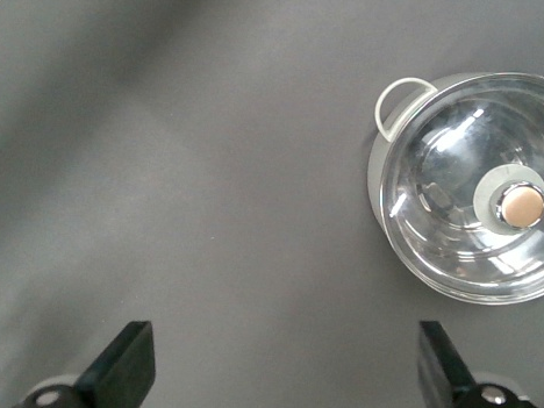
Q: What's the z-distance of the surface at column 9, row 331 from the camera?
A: approximately 68.9 cm
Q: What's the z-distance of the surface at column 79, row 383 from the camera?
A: approximately 12.5 cm
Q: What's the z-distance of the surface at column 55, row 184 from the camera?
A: approximately 63.0 cm
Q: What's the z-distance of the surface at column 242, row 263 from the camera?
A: approximately 62.6 cm
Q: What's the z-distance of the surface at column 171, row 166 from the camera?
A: approximately 60.6 cm
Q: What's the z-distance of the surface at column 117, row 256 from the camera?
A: approximately 64.3 cm
